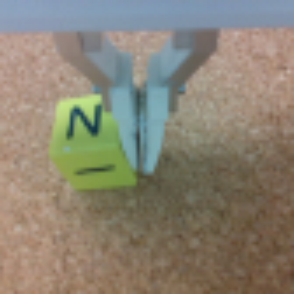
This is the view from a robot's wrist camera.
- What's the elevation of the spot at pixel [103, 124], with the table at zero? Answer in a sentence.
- It's 1.4 inches up.
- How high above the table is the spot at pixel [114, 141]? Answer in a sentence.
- It's 1.3 inches up.
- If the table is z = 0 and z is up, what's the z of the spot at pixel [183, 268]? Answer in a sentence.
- It's 0.0 inches up.
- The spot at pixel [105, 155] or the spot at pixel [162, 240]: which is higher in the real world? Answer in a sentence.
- It's the spot at pixel [105, 155].
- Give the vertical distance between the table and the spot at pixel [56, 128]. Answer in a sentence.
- It's 1.2 inches up.
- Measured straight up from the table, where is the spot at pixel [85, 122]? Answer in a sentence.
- It's 1.4 inches up.
